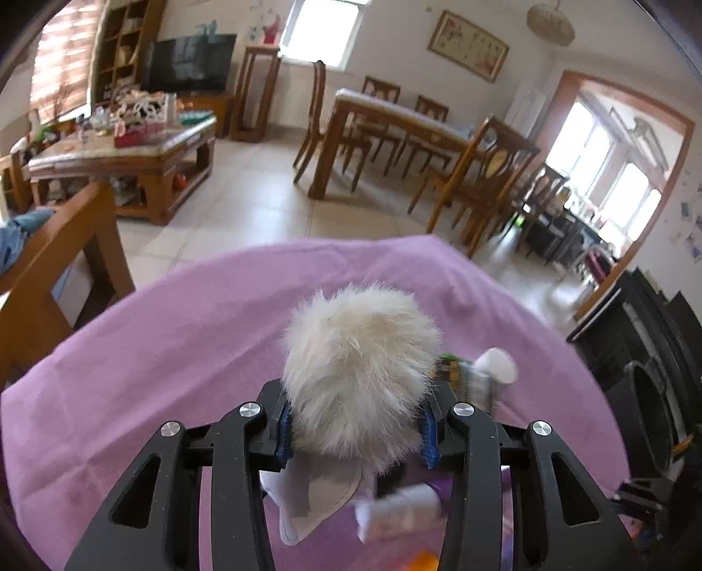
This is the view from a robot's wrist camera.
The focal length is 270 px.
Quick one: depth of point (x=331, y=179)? 234.6 centimeters.
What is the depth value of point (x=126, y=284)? 79.8 centimeters.
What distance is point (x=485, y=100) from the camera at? 259.5 centimeters.
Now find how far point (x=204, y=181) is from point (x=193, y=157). 25.1 centimeters.
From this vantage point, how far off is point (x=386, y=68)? 239.7 centimeters.
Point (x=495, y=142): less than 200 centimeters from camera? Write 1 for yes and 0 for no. 1
